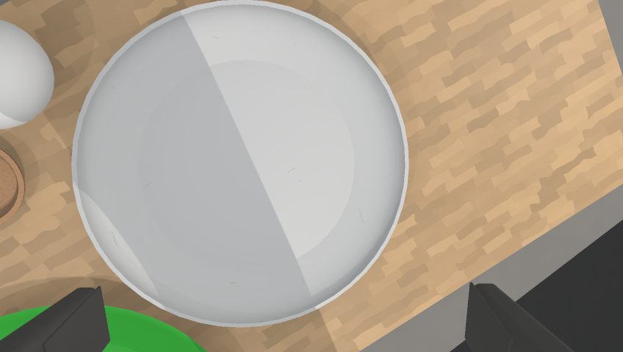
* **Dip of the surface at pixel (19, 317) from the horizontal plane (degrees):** 27 degrees
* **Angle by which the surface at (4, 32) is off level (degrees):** 63 degrees
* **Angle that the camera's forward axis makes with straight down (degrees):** 15 degrees
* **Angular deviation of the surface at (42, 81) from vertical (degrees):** 12 degrees
